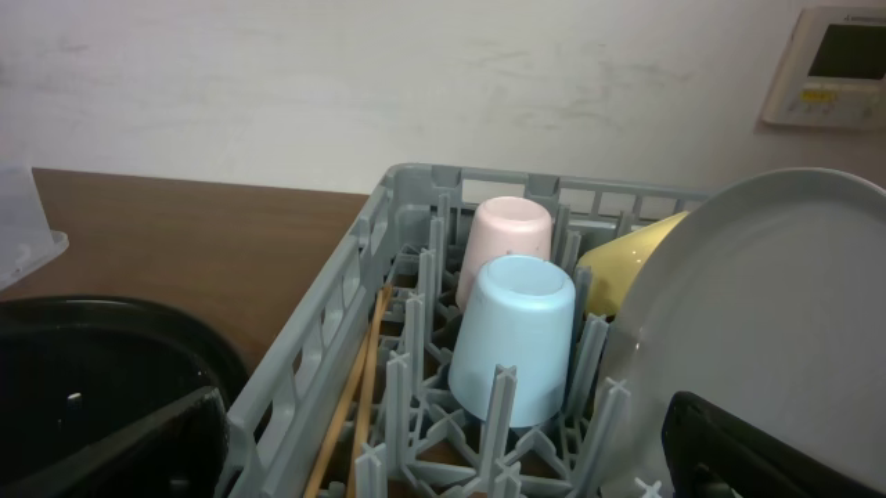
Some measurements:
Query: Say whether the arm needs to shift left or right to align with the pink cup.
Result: right
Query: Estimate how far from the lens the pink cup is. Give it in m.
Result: 0.321 meters
